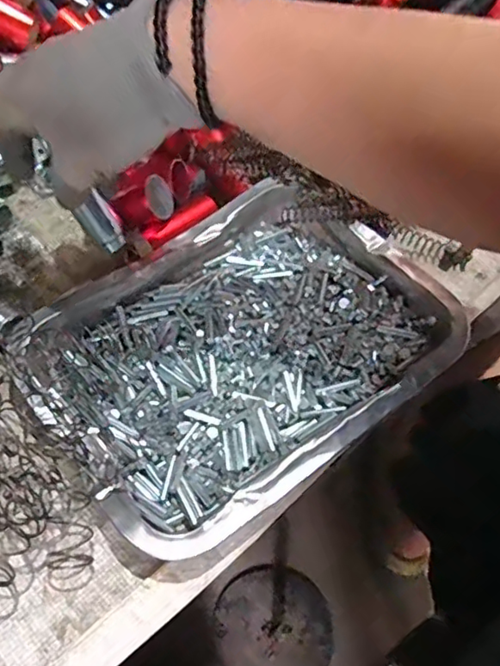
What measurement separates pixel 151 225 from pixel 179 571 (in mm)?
239

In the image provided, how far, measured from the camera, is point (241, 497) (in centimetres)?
29.8

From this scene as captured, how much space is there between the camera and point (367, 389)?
1.160 ft

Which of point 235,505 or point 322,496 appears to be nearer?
point 235,505

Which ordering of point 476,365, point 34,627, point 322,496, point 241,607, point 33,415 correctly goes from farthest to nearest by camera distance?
point 322,496 → point 241,607 → point 476,365 → point 33,415 → point 34,627

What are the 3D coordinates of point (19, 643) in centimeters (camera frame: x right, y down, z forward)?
(-11.9, 16.0, 26.8)

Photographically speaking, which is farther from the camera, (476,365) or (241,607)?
(241,607)

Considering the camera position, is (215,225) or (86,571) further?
(215,225)

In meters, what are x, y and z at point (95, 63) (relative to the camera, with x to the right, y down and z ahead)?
(-0.070, -0.121, 0.258)

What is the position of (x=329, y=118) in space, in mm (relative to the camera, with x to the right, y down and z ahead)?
(35, -96, 266)

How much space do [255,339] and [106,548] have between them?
158 mm

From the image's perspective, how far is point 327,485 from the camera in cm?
95.0

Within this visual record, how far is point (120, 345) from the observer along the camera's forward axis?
36.5cm

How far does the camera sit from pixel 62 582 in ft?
0.940

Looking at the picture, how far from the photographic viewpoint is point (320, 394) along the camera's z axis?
35.3cm

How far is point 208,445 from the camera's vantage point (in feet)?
1.079

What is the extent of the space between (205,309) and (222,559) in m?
0.165

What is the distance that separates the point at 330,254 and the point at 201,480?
19.3cm

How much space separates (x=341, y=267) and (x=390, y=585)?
2.137 ft

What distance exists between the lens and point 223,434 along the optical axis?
13.15 inches

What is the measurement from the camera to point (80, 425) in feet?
1.056

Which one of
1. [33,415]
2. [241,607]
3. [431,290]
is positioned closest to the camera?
[33,415]

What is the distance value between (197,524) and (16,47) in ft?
1.264
